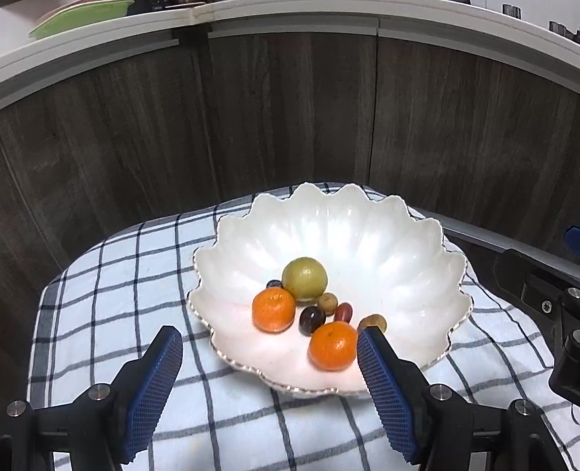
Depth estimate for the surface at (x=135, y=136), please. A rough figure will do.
approx. 52cm
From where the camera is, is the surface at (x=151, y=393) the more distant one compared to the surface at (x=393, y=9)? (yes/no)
no
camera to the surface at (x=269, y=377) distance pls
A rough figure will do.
approx. 25cm
